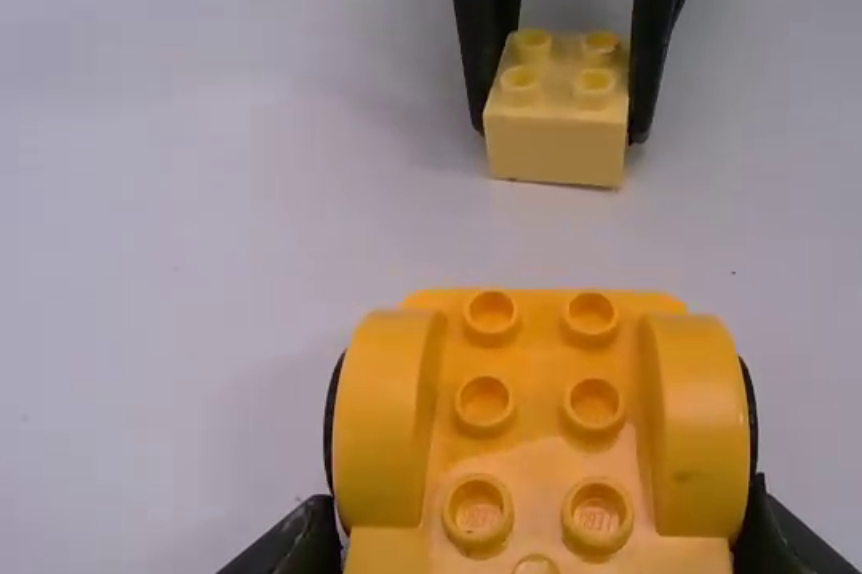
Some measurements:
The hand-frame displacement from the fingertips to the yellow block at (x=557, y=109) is 8 mm right, 51 mm up and 74 mm forward.
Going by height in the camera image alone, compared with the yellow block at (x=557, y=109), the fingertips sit lower.
